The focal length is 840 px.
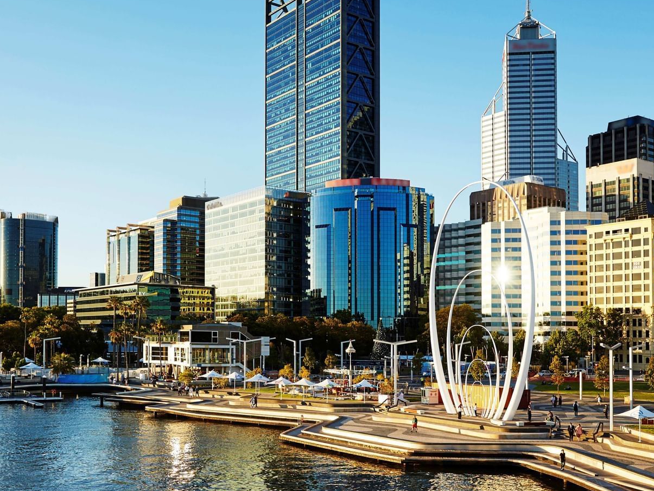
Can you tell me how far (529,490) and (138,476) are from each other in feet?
106

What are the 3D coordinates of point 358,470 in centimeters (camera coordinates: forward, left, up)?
(7342, -275, -1958)

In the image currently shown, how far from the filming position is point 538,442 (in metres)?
75.6

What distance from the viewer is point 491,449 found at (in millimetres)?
74189

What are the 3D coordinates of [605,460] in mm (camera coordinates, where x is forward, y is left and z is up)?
(64344, -21316, -16432)

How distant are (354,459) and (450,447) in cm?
981

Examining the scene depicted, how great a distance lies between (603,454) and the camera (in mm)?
67696

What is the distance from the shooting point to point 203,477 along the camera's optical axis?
7071 cm

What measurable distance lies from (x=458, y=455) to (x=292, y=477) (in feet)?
48.6

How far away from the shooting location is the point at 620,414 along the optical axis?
248ft

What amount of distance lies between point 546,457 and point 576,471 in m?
6.93

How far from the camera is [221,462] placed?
257 feet

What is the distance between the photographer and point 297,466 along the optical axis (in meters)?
75.7

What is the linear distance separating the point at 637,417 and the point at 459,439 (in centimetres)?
1612

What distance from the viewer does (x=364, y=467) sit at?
245 ft

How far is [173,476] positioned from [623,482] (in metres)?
36.0

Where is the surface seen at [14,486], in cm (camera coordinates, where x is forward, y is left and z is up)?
(6753, 2491, -1923)

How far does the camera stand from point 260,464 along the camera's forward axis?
77.2 m
